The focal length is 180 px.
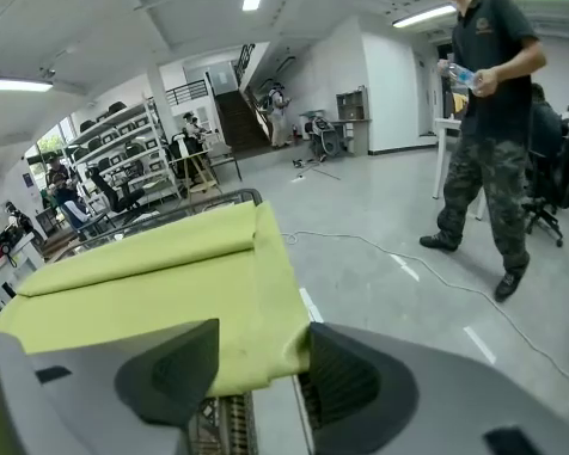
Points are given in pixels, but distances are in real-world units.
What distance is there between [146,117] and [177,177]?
119.3 cm

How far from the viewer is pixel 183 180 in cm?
305.1

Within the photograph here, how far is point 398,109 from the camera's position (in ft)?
9.801

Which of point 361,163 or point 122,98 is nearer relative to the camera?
point 361,163

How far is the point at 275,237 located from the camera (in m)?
0.206

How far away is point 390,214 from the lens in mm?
1409

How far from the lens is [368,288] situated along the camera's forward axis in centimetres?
84.7

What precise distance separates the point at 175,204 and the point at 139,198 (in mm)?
585

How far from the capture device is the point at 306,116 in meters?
4.125

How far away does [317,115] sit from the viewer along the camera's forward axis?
404.7 cm

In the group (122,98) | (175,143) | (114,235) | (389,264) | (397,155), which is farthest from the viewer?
(122,98)

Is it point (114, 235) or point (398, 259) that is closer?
point (114, 235)

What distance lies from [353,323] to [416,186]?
1863 mm

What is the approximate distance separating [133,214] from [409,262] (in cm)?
351.2

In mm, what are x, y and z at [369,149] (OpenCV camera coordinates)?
(1708, -1541, 3328)

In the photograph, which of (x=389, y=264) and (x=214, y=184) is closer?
(x=389, y=264)

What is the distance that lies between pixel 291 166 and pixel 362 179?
153.2 centimetres

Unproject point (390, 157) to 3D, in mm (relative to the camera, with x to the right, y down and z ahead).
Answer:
(1992, -1324, 3083)

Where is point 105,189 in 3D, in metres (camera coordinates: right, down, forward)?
(-2.607, -0.615, 1.906)

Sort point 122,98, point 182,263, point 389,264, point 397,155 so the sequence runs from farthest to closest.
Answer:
point 122,98, point 397,155, point 389,264, point 182,263

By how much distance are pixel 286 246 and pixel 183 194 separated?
2.672 m

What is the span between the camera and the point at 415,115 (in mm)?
3135

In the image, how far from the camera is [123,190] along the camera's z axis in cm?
207.1
